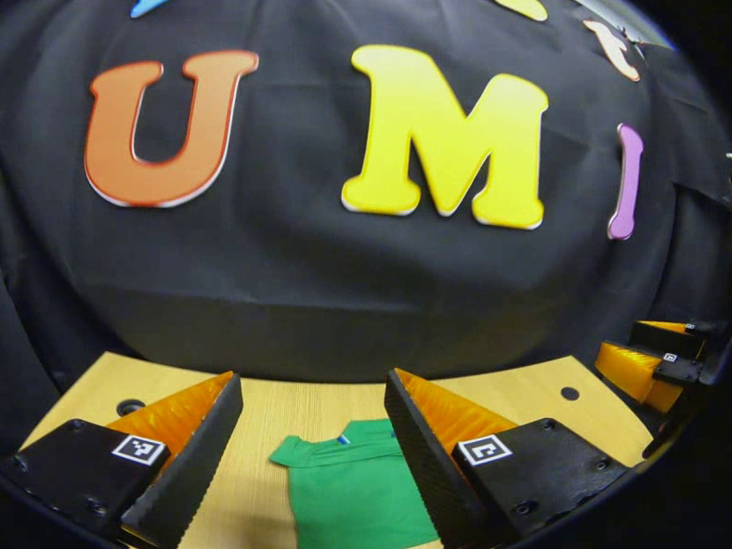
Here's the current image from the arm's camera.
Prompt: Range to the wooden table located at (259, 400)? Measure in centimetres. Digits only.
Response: 42.4

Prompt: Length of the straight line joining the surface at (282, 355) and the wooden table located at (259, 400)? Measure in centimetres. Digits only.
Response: 9.9

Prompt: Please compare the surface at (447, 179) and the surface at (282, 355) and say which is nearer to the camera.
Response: surface at (447, 179)

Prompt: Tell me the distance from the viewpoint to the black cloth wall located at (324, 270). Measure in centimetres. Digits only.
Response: 40.8

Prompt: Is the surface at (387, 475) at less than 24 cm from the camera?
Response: No

